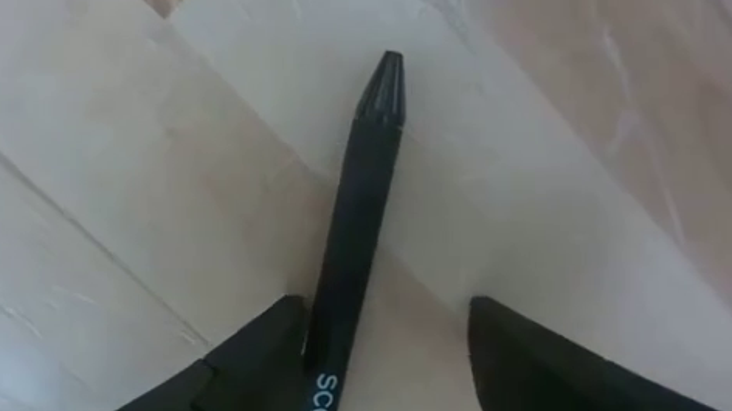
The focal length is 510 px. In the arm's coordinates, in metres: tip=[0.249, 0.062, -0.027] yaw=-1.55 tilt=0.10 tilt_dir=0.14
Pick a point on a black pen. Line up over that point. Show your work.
Black pen: at (352, 241)
Spot straight below the gripper: (389, 314)
Gap right in the image: about -0.009 m
Gap up in the image: about 0.021 m
Image right, in the arm's axes = (cos(yaw), sin(yaw)) = (cos(-1.55), sin(-1.55)) = (0.021, -1.000)
Image up, in the arm's axes = (-sin(yaw), cos(yaw)) = (1.000, 0.021)
Move = gap right * image right + gap up * image up = -0.009 * (0.021, -1.000) + 0.021 * (1.000, 0.021) = (0.021, 0.009) m
Target = tip + move = (0.249, 0.062) + (0.021, 0.009) = (0.270, 0.071) m
Length of the move = sqrt(0.021^2 + 0.009^2) = 0.023 m
Lined up to begin with (within 0.02 m)? 0.023 >= 0.02, so no
